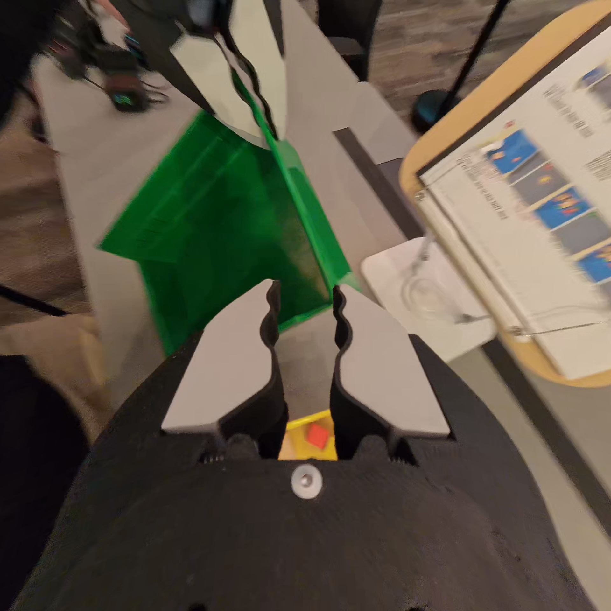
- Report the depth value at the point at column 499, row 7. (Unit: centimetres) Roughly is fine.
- 118 cm from the camera.
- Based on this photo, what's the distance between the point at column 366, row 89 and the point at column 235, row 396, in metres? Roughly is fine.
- Looks like 0.87 m.
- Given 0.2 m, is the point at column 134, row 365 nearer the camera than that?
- Nope
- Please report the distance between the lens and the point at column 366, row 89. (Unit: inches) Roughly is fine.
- The camera is 27 in from the point at column 366, row 89.
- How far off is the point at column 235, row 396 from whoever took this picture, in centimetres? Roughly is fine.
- It's roughly 7 cm from the lens.
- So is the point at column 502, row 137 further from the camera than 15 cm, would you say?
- Yep
